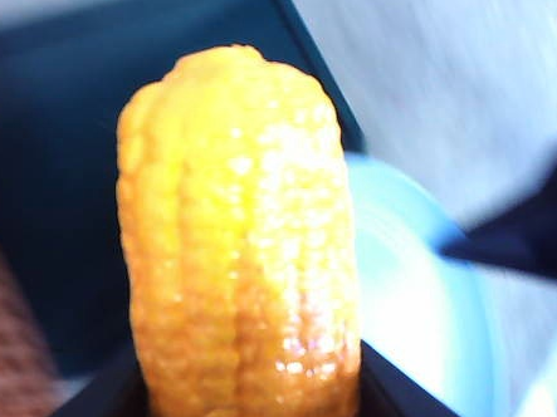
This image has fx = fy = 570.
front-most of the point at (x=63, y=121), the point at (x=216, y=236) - The point at (x=216, y=236)
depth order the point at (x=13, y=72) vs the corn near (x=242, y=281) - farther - The point at (x=13, y=72)
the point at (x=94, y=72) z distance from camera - 30 cm
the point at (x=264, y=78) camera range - 10 cm
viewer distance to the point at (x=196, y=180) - 9 cm
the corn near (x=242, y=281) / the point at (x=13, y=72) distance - 24 cm
